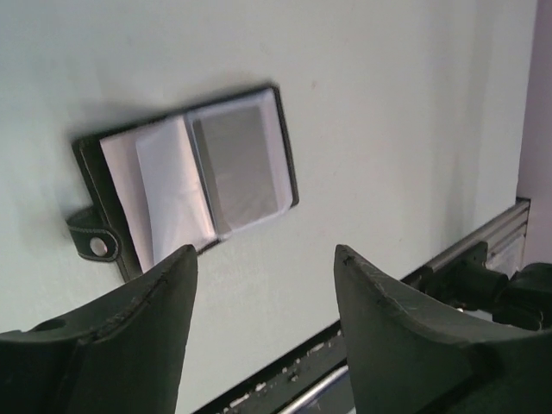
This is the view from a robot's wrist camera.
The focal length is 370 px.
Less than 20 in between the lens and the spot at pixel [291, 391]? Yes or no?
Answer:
Yes.
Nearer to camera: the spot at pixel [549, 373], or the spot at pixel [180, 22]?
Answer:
The spot at pixel [549, 373].
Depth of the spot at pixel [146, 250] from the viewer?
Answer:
Around 9.5 in.
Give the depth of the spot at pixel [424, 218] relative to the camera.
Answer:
Around 19.4 in.
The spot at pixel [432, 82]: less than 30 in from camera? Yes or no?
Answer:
Yes.
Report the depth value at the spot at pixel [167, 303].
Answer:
Around 4.0 in.
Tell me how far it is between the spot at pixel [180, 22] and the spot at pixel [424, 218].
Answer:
Around 15.3 in.
